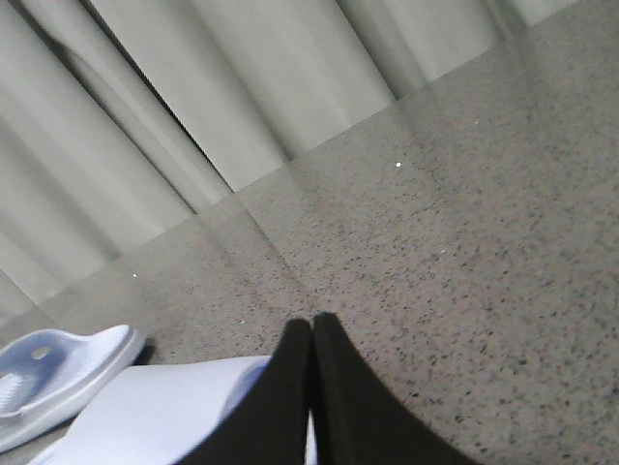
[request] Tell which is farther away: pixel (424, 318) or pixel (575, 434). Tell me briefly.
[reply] Pixel (424, 318) is further away.
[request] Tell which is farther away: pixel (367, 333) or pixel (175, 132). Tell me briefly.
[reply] Pixel (175, 132) is further away.
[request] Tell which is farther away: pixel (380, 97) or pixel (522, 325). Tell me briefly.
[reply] Pixel (380, 97) is further away.
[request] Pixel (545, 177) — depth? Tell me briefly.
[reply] It's roughly 283 millimeters from the lens.
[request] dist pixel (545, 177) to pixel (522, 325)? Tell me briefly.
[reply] Best guess: 118 millimeters.
